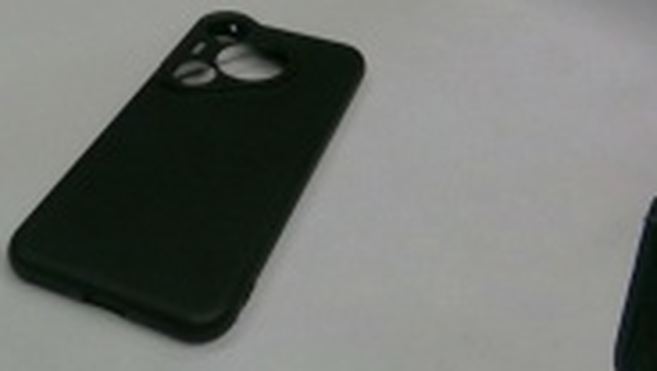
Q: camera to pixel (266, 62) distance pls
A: 0.328 meters
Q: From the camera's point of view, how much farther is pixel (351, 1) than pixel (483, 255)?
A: 0.118 meters
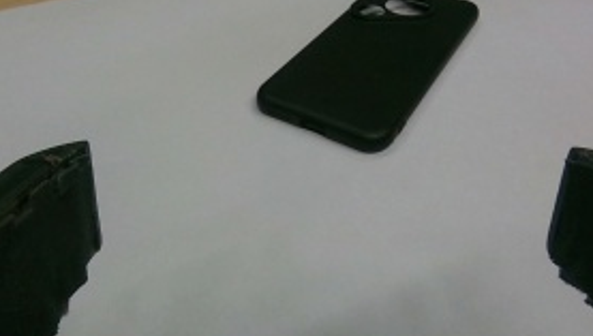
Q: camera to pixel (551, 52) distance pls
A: 0.287 meters
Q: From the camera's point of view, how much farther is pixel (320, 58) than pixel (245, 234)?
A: 0.072 meters
